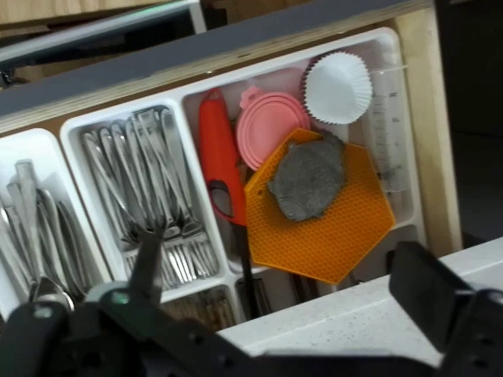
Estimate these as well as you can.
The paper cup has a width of 0.073m.
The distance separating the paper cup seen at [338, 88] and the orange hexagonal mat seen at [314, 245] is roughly 0.175m.
